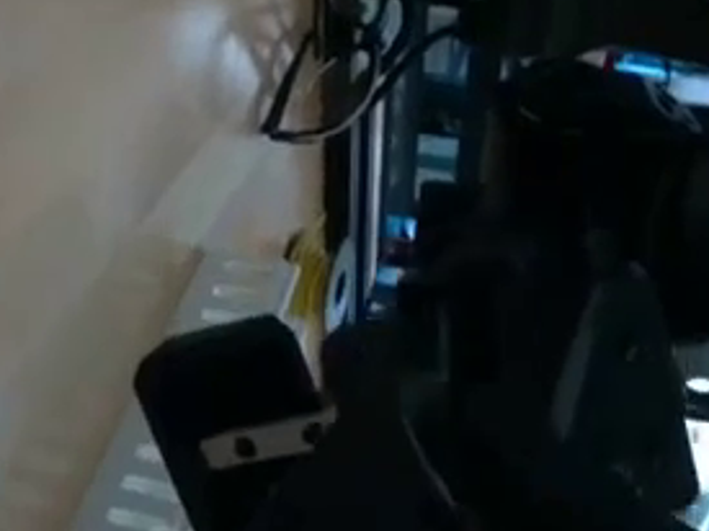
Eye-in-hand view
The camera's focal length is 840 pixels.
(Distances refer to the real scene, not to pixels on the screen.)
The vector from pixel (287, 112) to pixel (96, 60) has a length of 20.8 cm.
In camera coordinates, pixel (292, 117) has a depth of 48.7 cm.
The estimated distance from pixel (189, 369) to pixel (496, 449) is 15.7 cm.
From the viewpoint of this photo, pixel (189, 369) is 22.8 cm away.
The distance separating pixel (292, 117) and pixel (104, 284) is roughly 20.6 cm.
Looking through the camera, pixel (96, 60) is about 27.6 cm away.
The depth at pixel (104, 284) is 31.2 cm.
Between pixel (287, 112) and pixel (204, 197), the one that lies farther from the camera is pixel (287, 112).
